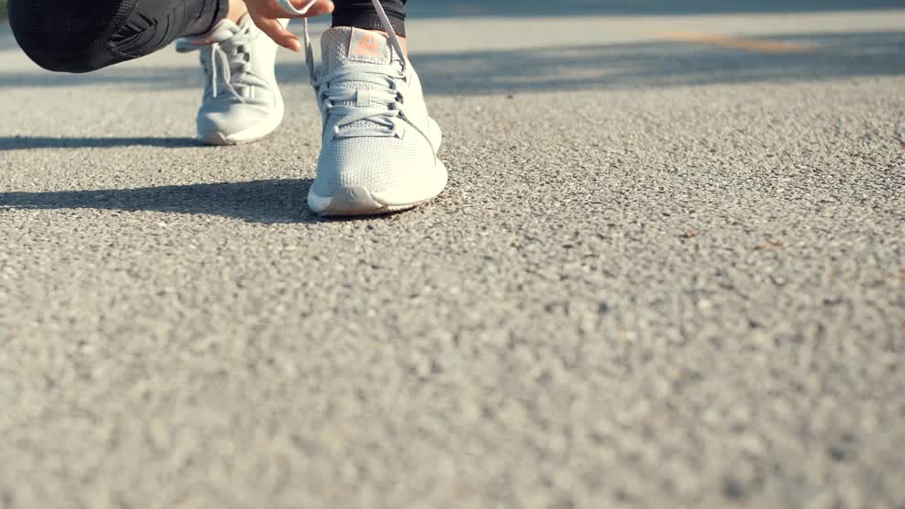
(1) gripper aperture needed for the white sneaker at <372, 129>?
Solution: about 8.2cm
(2) what's the real distance the sneaker sole at <379, 199> to the white sneaker at <372, 129>
Solution: about 6.1cm
(3) how far away is the white sneaker at <372, 129> from the camera in this shot
Solution: about 110.0cm
